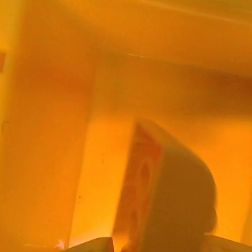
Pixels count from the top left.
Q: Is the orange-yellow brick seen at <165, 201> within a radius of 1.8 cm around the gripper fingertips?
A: no
